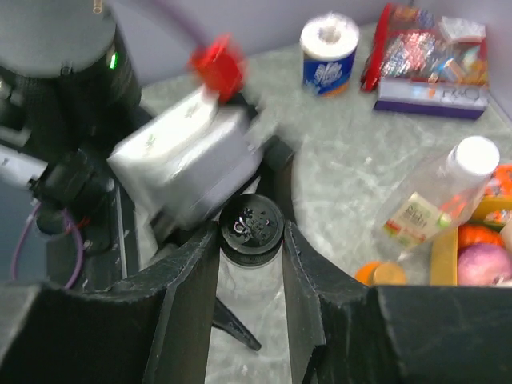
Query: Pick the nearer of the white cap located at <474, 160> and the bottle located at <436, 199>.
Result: The white cap, it seems.
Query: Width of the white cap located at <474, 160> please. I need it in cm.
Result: Around 4.3 cm across.
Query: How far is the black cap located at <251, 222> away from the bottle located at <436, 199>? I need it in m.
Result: Best guess: 0.290 m.
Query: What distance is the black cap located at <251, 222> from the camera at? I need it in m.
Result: Close to 0.138 m.
